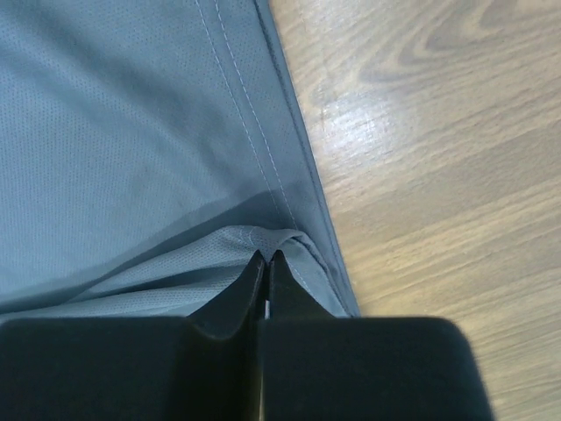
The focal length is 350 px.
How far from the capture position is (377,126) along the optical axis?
0.506ft

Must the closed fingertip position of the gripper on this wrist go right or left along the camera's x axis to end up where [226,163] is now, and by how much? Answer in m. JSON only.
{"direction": "left", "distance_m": 0.021}

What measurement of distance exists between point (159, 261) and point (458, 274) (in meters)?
0.172

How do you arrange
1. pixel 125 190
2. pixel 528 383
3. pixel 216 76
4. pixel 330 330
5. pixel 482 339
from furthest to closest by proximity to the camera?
pixel 528 383 → pixel 482 339 → pixel 125 190 → pixel 216 76 → pixel 330 330

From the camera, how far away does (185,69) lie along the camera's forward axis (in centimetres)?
14.3

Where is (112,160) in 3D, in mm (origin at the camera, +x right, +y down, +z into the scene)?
(-81, -25, 163)

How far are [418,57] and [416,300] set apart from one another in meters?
0.141

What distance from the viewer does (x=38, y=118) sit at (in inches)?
6.01

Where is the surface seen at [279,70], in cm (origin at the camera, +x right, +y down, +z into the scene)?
(-0.2, -5.8, 14.0)

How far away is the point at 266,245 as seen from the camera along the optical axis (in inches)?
6.69

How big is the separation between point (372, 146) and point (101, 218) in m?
0.142

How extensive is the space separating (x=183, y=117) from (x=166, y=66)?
0.022m

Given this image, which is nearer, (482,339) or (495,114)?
(495,114)

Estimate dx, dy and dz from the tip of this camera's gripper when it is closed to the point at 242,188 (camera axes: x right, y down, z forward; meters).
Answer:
(-0.014, -0.032, 0.021)

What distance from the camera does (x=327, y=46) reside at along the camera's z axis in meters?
0.136

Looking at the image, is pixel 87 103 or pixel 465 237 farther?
pixel 465 237

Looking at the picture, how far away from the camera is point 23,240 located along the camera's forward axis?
186 millimetres

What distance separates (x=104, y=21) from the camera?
0.131 m

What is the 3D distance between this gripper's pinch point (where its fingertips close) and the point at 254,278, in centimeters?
4.0

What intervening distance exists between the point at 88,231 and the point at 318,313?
152mm

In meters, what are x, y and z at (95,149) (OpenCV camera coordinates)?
(-0.088, -0.030, 0.161)

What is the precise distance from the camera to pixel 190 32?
13.5 cm

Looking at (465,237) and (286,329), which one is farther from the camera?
(465,237)

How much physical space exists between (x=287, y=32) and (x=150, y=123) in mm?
71

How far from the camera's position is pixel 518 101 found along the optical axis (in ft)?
0.500

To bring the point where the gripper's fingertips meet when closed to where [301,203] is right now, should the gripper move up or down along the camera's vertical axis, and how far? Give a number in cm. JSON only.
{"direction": "up", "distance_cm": 2.4}

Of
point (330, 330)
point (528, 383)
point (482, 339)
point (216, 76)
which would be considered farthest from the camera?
point (528, 383)
